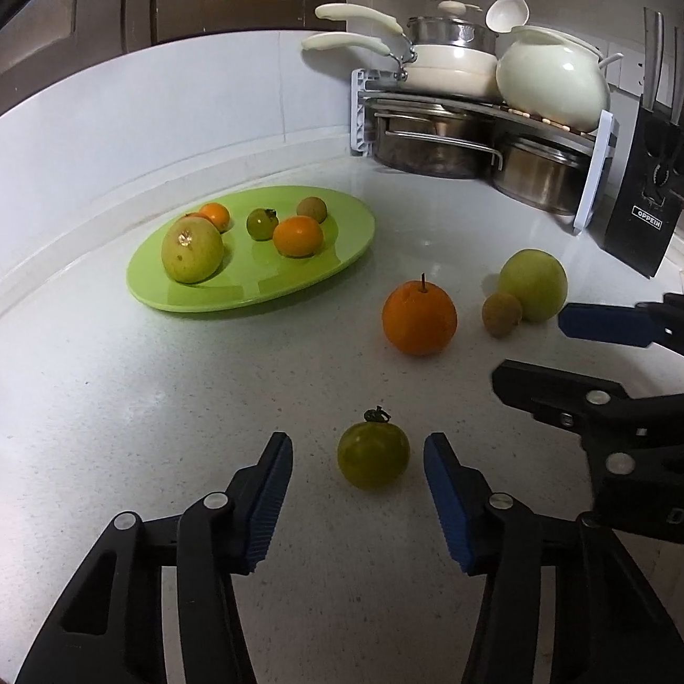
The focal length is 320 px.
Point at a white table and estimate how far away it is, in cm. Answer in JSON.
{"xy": [151, 400], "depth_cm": 15.4}
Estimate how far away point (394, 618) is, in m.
0.09
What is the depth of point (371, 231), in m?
0.24
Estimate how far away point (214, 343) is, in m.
0.18
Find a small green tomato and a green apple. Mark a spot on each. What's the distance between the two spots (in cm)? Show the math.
Small green tomato: pixel (373, 455), depth ≈ 11.6 cm
Green apple: pixel (533, 284), depth ≈ 17.8 cm
Offset across the image ≈ 13.2 cm
Depth offset = 17.8 − 11.6 = 6.2 cm
Distance = √(offset across the image² + depth offset²) = √(13.2² + 6.2²) = 14.6 cm
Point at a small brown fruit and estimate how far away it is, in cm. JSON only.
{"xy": [502, 314], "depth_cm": 17.6}
